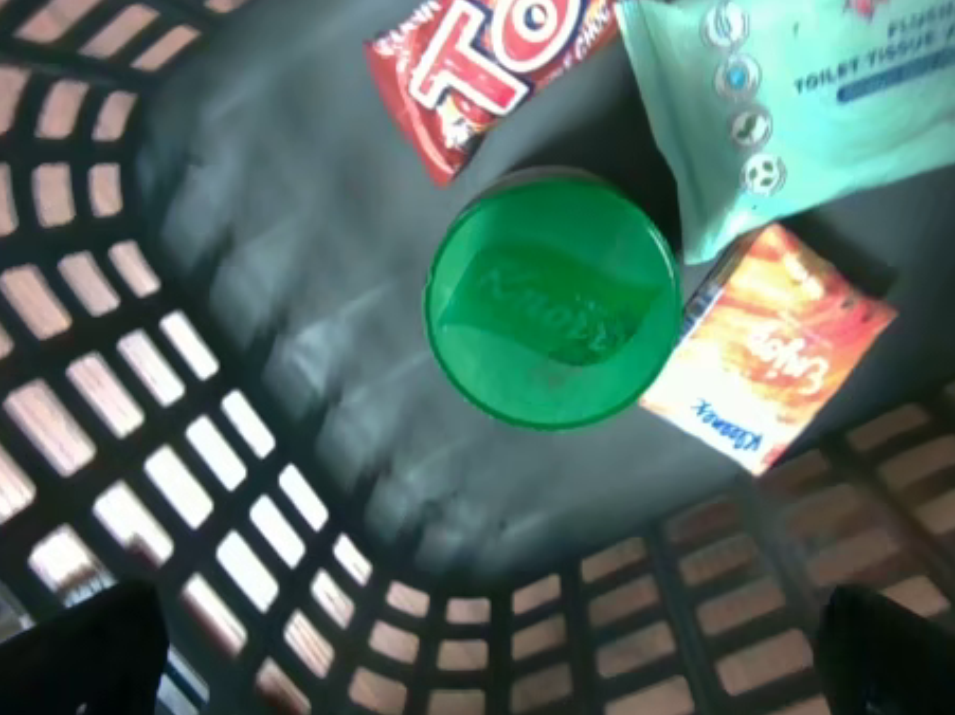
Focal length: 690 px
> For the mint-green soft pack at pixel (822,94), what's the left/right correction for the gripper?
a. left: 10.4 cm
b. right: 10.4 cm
b
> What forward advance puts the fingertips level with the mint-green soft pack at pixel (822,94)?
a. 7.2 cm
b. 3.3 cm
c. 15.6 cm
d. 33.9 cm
c
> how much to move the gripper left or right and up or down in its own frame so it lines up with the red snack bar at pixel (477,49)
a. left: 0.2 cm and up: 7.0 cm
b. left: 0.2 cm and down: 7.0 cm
a
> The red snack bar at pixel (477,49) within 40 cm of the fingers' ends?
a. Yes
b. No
a
